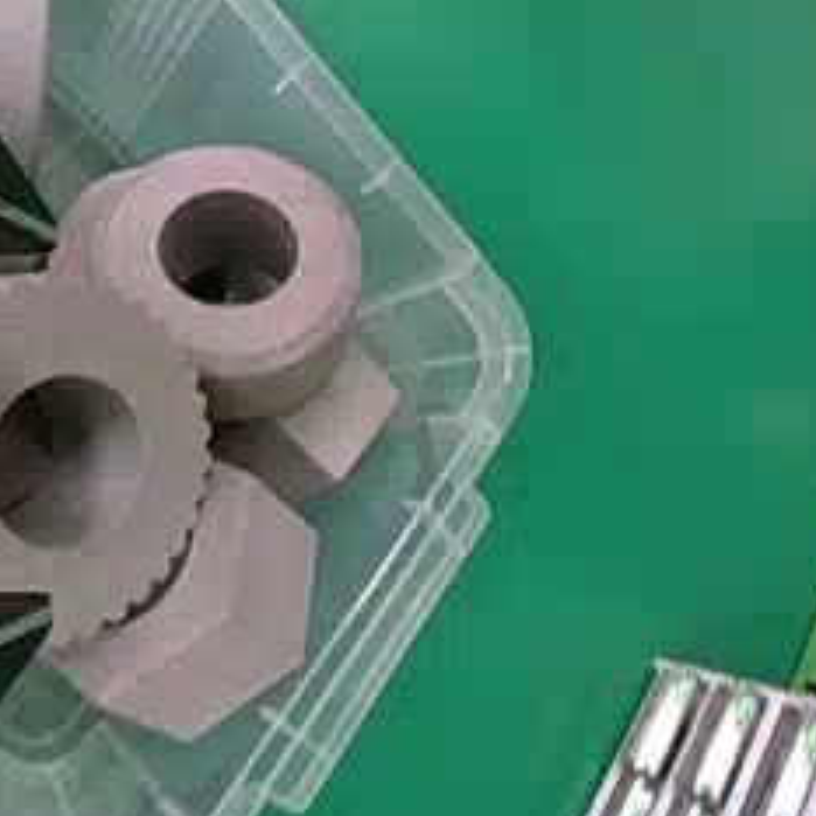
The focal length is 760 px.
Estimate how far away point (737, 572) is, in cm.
59.6
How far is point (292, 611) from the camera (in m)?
0.27
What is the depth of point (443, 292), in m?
0.31
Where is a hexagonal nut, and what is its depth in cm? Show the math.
Location: (176, 667)
Edge pixels: (129, 716), (295, 517)
Apparent size = sqrt((295 - 129)^2 + (716 - 517)^2) = 259 px
Actual size: about 8.6 cm
Depth = focal length * actual size / apparent size = 760 * 8.6 / 259 = 25.2 cm
